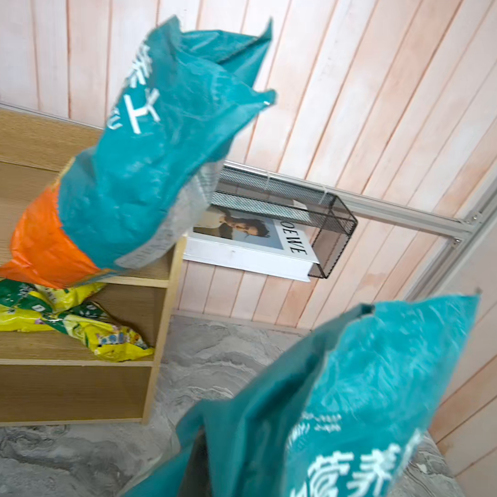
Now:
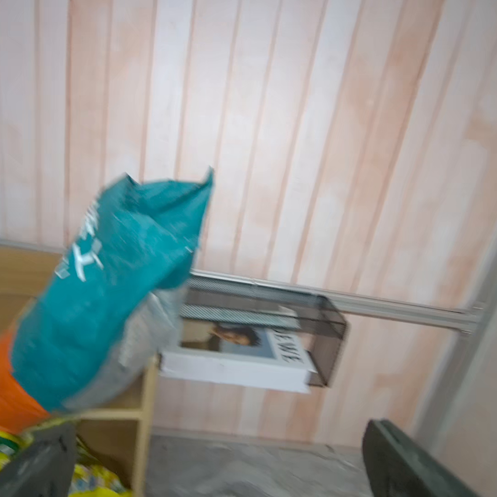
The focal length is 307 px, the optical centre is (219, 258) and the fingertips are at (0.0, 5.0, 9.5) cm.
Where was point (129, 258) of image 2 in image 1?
[194, 109]
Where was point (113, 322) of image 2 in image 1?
[179, 178]
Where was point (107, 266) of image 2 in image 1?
[165, 119]
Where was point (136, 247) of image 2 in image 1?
[205, 96]
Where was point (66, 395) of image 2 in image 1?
[122, 252]
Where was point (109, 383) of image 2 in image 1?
[155, 248]
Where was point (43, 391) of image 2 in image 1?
[97, 247]
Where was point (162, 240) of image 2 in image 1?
[237, 90]
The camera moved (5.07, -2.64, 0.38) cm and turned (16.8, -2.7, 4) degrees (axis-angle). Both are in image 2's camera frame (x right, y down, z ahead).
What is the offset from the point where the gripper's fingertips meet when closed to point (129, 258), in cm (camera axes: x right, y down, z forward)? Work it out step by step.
Same point in image 1: (194, 109)
Lens distortion: small
With the camera's turn undone = (194, 109) rotated by (-16.8, 2.7, -4) degrees = (204, 210)
Shift in x = 204 - 129 = 75 px
Pixels from centre = 204 - 219 = -15 px
Depth = (focal length * move right - pixels from centre * move ahead) / shift = (307 * 5.07 - (-15) * 0.38) / 75 = (1556.49 - (-5.7)) / 75 = 1562.19 / 75 = 20.8 cm
Right of the camera = (x - centre x) * depth / focal length = (129 - 219) * 20.8 / 307 = -6.1 cm
Down from the camera = (y - centre y) * depth / focal length = (258 - 258) * 20.8 / 307 = 0.0 cm
From the fingertips = (right, down, depth) - fingertips = (-6.1, 0.0, 20.8) - (0.0, 5.0, 9.5) = (-6.1, -5.0, 11.3) cm
Between the fingers? no
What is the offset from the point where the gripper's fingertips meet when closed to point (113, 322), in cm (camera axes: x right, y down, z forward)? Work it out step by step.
Same point in image 1: (179, 178)
Lens distortion: small
With the camera's turn undone = (179, 178) rotated by (-16.8, 2.7, -4) degrees = (193, 272)
Shift in x = 193 - 113 = 80 px
Pixels from centre = 193 - 219 = -26 px
Depth = (focal length * move right - pixels from centre * move ahead) / shift = (307 * 5.07 - (-26) * 0.38) / 80 = (1556.49 - (-9.88)) / 80 = 1566.37 / 80 = 19.6 cm
Right of the camera ≈ -6.7 cm
Down from the camera ≈ 3.8 cm
From the fingertips = (right, down, depth) - fingertips = (-6.7, 3.8, 19.6) - (0.0, 5.0, 9.5) = (-6.7, -1.2, 10.1) cm
Between the fingers? no
